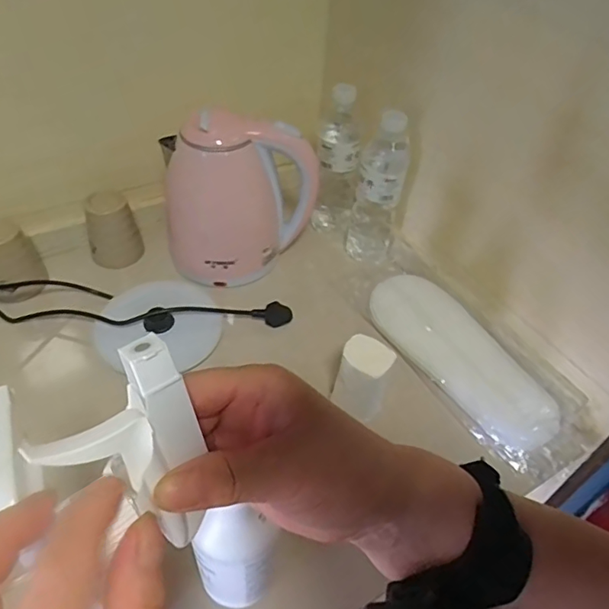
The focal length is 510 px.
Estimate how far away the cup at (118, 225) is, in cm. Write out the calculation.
Opposite edges: (114, 191), (114, 269)
True size ≈ 11.0 cm
Size in the image = 269 - 191 = 78 px
Depth = focal length · true size / size in the image = 510 · 11.0 / 78 = 71.9 cm
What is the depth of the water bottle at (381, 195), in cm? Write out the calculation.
Opposite edges: (397, 110), (361, 261)
True size ≈ 21.3 cm
Size in the image = √((397 - 361)² + (261 - 110)²) = 155 px
Depth = focal length · true size / size in the image = 510 · 21.3 / 155 = 70.1 cm
